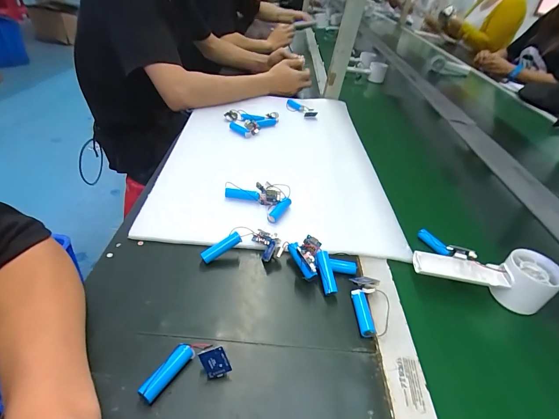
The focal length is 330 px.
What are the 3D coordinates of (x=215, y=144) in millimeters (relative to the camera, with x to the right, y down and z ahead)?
(-140, -144, 718)

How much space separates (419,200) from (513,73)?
31.40 inches

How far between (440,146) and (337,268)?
5.564 ft

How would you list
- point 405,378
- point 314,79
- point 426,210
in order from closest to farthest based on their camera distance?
point 405,378, point 314,79, point 426,210

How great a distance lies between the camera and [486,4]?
2.216 m

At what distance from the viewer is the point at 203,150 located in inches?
28.89

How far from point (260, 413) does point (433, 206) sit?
1.958m

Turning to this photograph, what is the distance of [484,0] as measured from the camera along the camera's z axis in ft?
7.273

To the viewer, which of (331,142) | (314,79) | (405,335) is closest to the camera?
(405,335)

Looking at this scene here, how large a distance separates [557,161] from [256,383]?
1185 millimetres

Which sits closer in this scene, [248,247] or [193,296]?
[193,296]

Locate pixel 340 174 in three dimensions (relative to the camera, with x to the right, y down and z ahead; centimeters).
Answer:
(17.8, -10.3, 96.0)

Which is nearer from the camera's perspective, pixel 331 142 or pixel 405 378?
pixel 405 378

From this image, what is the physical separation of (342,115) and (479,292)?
0.514 meters

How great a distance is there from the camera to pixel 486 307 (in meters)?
0.405

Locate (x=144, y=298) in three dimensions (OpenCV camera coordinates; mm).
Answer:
(-142, 93, 345)

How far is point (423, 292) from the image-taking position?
41.0 centimetres

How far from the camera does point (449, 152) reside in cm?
180.8

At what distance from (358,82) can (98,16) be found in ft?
2.885

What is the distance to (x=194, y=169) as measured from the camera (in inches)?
30.33

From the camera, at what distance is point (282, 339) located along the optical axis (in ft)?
1.053

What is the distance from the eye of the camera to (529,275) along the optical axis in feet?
1.220

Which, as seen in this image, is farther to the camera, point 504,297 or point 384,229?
point 384,229
